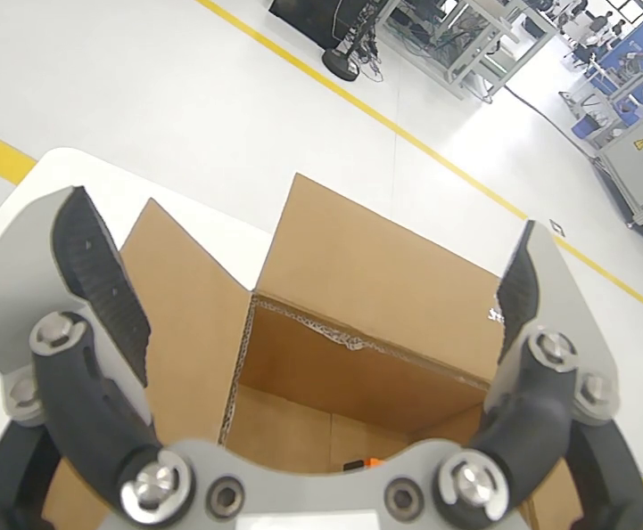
Query: I'd like to know the distance between the spot at pixel (x=417, y=108) and the box seen at (x=362, y=291). A rough figure will do.
Result: ~9 feet
Query: I'd like to know the distance between the spot at pixel (x=366, y=203) and the spot at pixel (x=602, y=162). A rough figure will do.
Result: ~12 feet
Query: I'd like to know the distance between the spot at pixel (x=366, y=453) and the spot at pixel (x=177, y=133). A rough figure will do.
Result: ~5 feet
